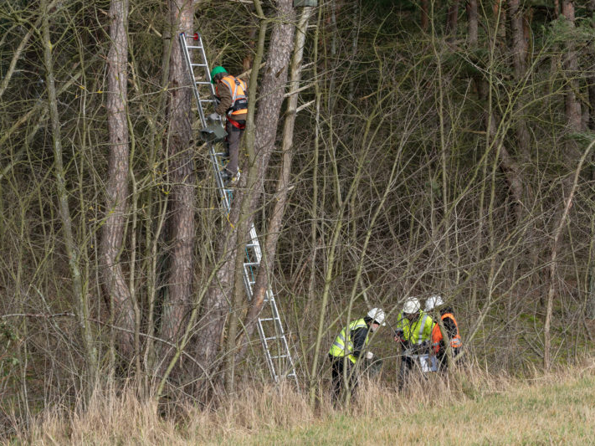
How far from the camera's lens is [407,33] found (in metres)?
29.4

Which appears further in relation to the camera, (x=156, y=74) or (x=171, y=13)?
(x=156, y=74)

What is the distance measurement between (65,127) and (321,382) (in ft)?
27.5

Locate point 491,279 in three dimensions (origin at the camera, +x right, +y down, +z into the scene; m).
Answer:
(2.47, 0.71, 18.10)

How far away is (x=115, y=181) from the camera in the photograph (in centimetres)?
1611

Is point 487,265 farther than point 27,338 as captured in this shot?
Yes

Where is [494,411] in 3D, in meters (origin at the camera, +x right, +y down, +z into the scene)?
(1.79, 1.71, 12.95)

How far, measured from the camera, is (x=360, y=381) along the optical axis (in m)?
15.2

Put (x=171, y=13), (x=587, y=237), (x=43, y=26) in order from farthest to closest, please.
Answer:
(x=587, y=237) > (x=171, y=13) > (x=43, y=26)

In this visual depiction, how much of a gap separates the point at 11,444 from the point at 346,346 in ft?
13.9

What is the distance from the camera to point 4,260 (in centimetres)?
1995

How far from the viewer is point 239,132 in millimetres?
18296

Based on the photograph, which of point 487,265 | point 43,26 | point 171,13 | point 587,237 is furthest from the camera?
point 587,237

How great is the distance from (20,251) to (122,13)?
11.2 feet

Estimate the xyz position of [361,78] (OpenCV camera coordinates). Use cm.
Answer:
(143, -321, 3155)

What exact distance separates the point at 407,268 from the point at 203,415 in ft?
11.0

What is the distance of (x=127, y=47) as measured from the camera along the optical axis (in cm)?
1519

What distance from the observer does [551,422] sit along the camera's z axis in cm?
1148

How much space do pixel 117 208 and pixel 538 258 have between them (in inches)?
355

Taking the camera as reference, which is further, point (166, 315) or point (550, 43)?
point (550, 43)

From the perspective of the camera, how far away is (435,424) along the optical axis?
11946 millimetres

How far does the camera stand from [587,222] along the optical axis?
24.4 metres

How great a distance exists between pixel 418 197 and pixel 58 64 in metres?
6.91
